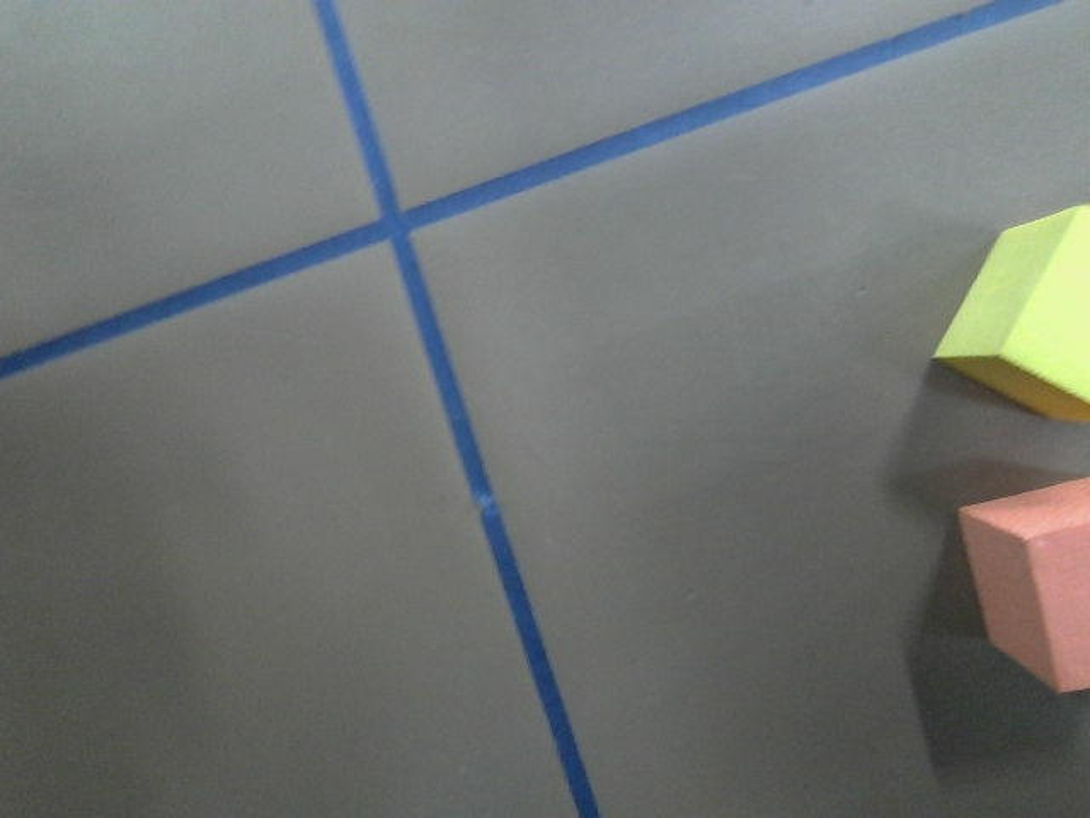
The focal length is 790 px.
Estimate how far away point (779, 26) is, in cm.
34.7
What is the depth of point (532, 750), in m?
0.368
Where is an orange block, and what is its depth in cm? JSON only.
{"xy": [1027, 541], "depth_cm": 29.5}
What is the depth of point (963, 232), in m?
0.346
